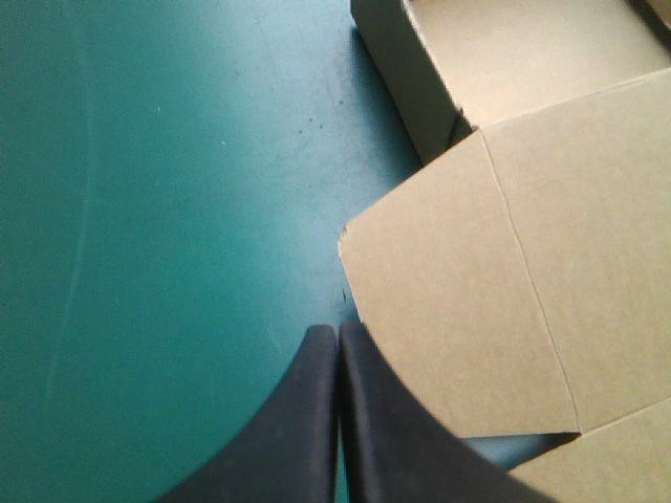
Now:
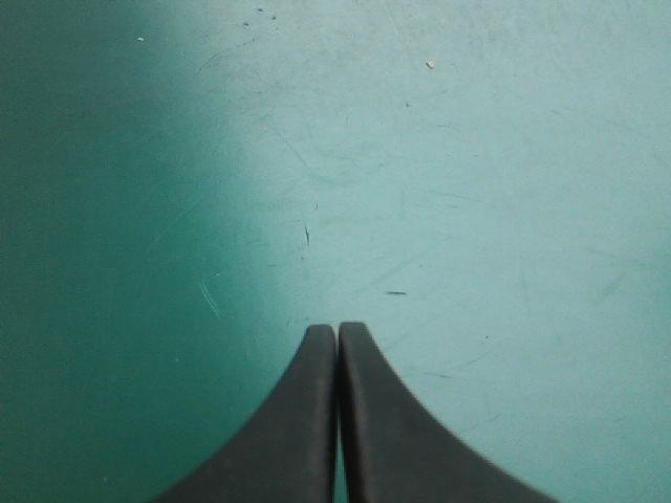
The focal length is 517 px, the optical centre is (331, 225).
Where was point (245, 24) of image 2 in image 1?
[300, 132]
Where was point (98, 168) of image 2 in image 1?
[195, 242]
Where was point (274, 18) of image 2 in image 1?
[321, 126]
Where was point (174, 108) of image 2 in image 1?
[248, 197]
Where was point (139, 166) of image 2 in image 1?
[225, 241]
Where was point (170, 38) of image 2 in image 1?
[245, 142]
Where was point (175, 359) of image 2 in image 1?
[252, 383]
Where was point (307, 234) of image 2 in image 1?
[344, 295]
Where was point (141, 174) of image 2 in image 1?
[225, 247]
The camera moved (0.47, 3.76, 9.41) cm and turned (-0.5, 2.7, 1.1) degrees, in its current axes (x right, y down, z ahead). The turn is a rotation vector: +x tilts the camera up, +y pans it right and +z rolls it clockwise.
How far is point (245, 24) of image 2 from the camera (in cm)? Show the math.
Match in image 1: (300, 132)
Lens distortion: small
Corrected for the turn = (300, 132) rotated by (0.5, -2.7, -1.1) degrees = (274, 128)
Shift in y = 128 − 24 = 104 px
Pixels from centre = 128 − 225 = -97 px
Depth = (focal length × move down − pixels from centre × move ahead) / shift = (517 × 3.76 − (-97) × 9.41) / 104 = (1943.92 − (-912.77)) / 104 = 2856.69 / 104 = 27.5 cm
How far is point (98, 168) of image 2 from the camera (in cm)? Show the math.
Match in image 1: (195, 242)
Lens distortion: small
Corrected for the turn = (195, 242) rotated by (0.5, -2.7, -1.1) degrees = (169, 241)
Shift in y = 241 − 168 = 73 px
Pixels from centre = 241 − 225 = 16 px
Depth = (focal length × move down − pixels from centre × move ahead) / shift = (517 × 3.76 − 16 × 9.41) / 73 = (1943.92 − 150.56) / 73 = 1793.36 / 73 = 24.6 cm
